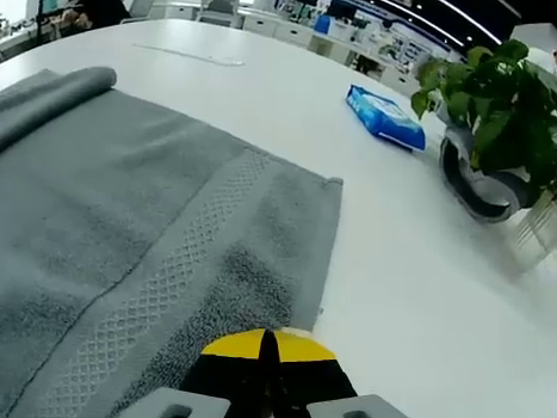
> Between the surface at x=72, y=270 and the surface at x=141, y=102, which is further from where the shot was taken?
The surface at x=141, y=102
> What distance is there between the towel at x=87, y=231 and the blue packet at x=385, y=117 in cm? Don't use digits.
Thirty-nine centimetres
> Camera-to-blue packet at x=385, y=117 range in cm? Don't use digits.
Thirty-five centimetres
> distance from camera to the towel at x=87, y=231 in cm? Don't use digits.
Eleven centimetres
> Compute the depth of the surface at x=158, y=71 in camera coordinates. Answer in cm. Don't use digits.
Thirty-two centimetres
> Between the surface at x=172, y=12 and the surface at x=158, y=71, how far is it in cm? Don't use digits.
Three hundred nine centimetres
